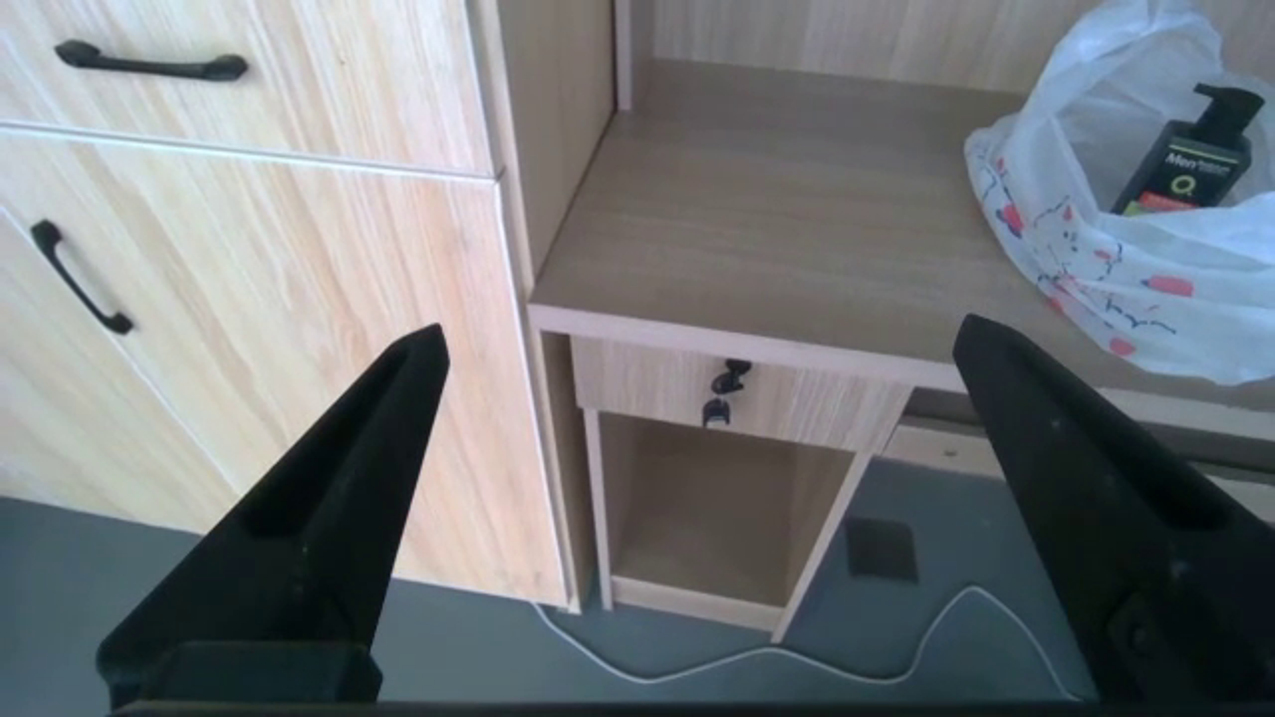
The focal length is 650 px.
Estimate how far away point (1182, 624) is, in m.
0.075
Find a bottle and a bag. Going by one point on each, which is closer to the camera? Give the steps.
Bottle: pixel (1198, 160), depth ≈ 51.5 cm
Bag: pixel (1158, 277), depth ≈ 44.6 cm
Depths: 44.6 < 51.5
Closer to the camera: bag
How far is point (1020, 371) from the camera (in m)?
0.110
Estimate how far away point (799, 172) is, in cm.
64.3
